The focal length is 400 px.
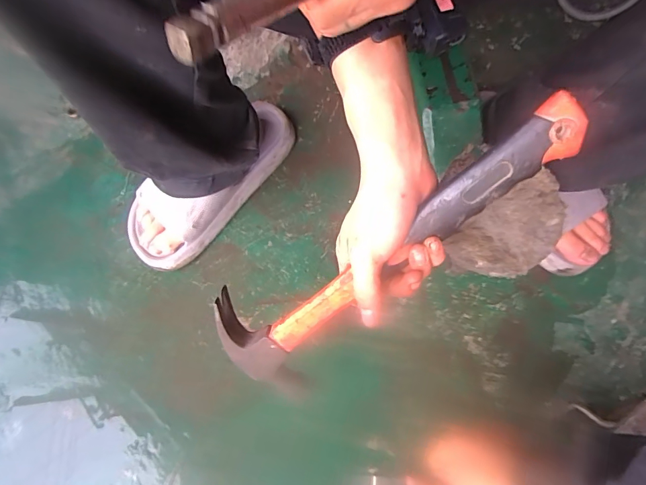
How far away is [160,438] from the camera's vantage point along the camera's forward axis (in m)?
0.466

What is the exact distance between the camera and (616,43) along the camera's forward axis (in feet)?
1.057

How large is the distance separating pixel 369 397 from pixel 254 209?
0.291 m

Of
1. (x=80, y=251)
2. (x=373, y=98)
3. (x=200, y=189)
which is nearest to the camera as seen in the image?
(x=373, y=98)

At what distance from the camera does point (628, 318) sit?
489 millimetres

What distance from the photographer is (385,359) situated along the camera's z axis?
0.503 meters

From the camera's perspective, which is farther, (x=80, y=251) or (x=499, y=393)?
(x=80, y=251)

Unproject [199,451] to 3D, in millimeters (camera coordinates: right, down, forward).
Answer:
(-144, 244, 463)

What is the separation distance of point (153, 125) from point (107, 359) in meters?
0.326

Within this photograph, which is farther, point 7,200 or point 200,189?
point 7,200

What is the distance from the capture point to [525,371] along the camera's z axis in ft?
1.559

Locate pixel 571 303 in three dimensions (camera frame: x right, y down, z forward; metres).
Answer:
(0.313, 0.077, 0.499)

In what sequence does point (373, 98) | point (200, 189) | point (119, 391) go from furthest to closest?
point (119, 391) > point (200, 189) > point (373, 98)

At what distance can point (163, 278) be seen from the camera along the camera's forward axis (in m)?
0.528

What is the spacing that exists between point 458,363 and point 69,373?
0.477m

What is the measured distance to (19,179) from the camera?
58.4 cm

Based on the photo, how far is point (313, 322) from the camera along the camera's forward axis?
0.334m

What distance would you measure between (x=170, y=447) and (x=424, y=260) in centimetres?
38.1

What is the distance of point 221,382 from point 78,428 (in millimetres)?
175

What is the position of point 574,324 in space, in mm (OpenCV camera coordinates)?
(312, 101, 491)

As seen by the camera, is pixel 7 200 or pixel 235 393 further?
pixel 7 200

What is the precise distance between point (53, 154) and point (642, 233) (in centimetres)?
83.3

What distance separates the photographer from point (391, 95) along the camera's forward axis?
27.3cm
